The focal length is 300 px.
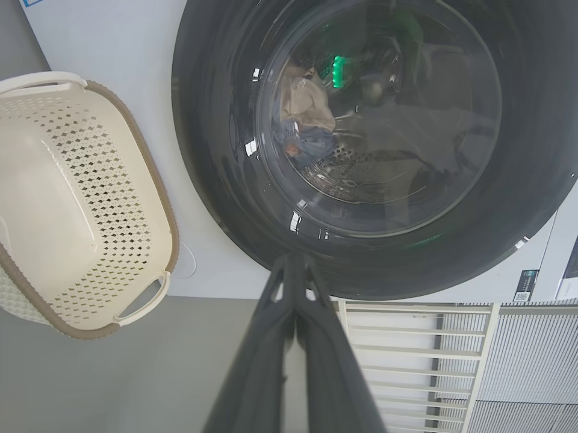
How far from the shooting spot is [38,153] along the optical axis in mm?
415

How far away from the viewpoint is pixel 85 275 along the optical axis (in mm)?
453

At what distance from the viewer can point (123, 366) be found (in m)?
0.51

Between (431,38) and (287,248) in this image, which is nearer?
(431,38)

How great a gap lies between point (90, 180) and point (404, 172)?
461 mm

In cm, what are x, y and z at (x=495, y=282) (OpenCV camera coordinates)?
(29.8, 9.6, 40.8)

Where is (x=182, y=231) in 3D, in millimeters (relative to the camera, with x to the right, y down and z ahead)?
(-178, 26, 498)

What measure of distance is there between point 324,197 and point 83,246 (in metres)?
0.39

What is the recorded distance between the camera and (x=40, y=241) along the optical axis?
41.1 cm

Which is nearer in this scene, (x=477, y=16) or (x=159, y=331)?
(x=477, y=16)

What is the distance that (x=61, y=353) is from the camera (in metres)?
0.41

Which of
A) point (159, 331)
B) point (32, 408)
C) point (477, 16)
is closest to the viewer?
point (477, 16)

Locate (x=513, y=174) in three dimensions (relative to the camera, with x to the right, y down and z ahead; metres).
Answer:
(0.248, -0.046, 0.308)

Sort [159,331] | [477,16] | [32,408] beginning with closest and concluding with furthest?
[477,16] → [32,408] → [159,331]

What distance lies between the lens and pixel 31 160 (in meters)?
0.41

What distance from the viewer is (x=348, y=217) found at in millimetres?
415

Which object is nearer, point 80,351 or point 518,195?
point 518,195

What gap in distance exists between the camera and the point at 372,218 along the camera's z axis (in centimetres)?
40.0

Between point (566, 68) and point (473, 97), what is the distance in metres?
0.08

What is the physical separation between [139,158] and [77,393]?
13.95 inches

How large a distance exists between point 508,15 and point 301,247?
1.104ft

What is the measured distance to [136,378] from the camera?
1.768 feet

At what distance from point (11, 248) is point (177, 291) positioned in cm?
27.0
